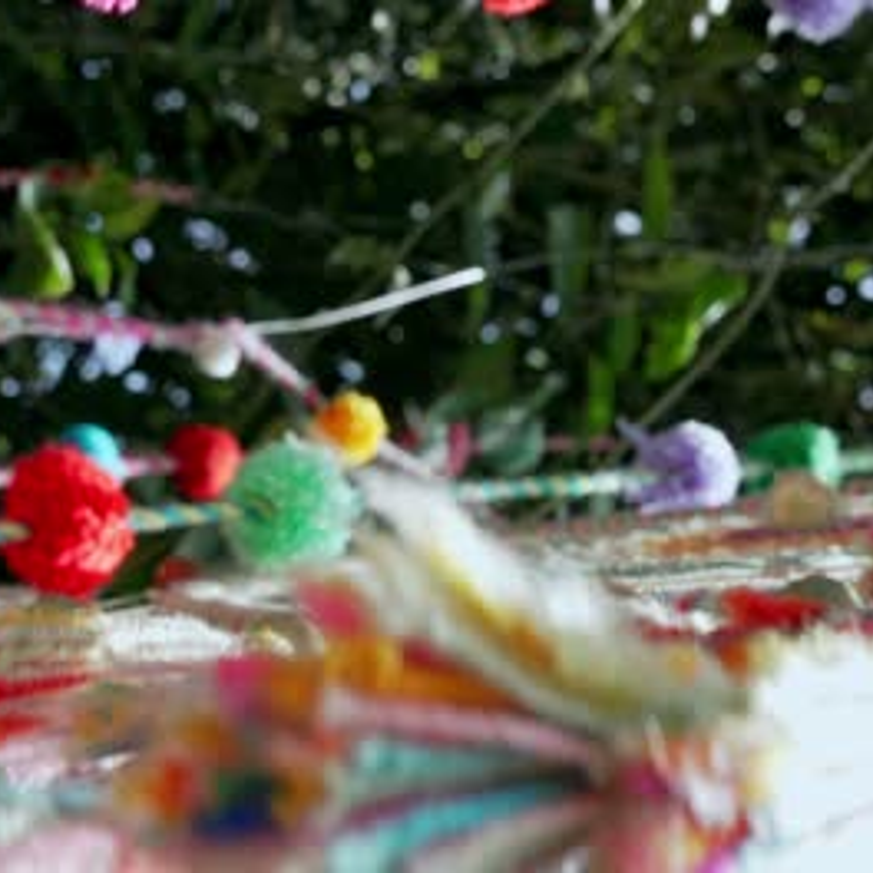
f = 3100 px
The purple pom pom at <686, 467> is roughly 3.3 cm across.
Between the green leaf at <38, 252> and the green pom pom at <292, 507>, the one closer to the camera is the green pom pom.
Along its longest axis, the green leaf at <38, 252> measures 3.9 cm.
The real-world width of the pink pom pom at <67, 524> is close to 3.6 cm.
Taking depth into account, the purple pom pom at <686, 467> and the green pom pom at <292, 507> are 16.0 cm apart.
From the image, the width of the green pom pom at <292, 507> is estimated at 3.6 cm.
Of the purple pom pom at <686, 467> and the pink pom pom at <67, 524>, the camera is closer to the pink pom pom.
